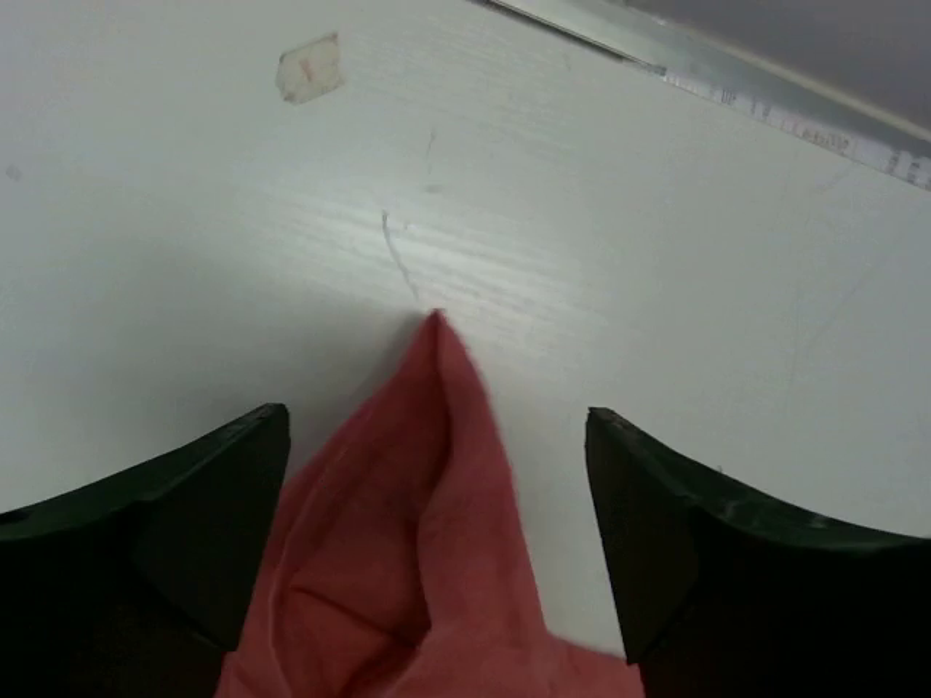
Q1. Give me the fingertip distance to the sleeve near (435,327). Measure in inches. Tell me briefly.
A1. Roughly 4.1 inches.

